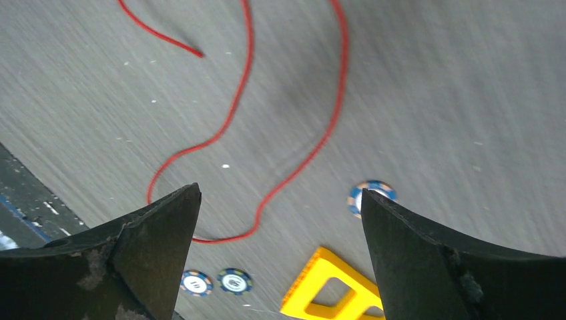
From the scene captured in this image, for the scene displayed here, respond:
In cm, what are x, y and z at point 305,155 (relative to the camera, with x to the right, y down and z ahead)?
(1.7, -0.5, 24.2)

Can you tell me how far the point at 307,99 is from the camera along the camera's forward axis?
221 mm

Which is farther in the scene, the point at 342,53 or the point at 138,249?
the point at 342,53

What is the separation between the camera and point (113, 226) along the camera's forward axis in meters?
0.091

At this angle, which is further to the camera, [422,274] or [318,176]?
[318,176]

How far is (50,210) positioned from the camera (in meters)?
0.316

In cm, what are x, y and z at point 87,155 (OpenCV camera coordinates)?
(-18.9, -0.6, 27.5)

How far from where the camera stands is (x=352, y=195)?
0.823ft

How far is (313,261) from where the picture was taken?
28.3 centimetres

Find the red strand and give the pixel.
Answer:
(233, 110)

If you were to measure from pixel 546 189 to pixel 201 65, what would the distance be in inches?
11.29

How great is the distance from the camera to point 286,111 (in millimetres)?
227

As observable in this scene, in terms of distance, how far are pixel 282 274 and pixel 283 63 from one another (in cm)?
21.7

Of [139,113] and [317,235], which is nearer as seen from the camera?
[139,113]

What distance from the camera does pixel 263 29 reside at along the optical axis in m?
0.203

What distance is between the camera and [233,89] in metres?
0.225

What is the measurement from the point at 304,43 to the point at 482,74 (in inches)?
4.86
